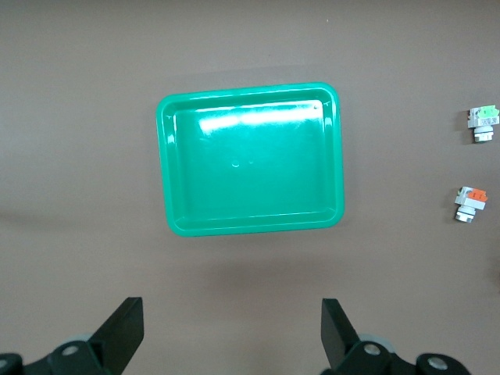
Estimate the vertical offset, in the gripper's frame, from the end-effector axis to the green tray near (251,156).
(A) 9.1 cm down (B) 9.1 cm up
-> B
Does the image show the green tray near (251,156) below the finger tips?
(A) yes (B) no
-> B
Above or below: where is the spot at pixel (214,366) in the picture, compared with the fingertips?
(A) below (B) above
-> A
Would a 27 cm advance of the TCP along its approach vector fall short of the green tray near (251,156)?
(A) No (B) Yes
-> B
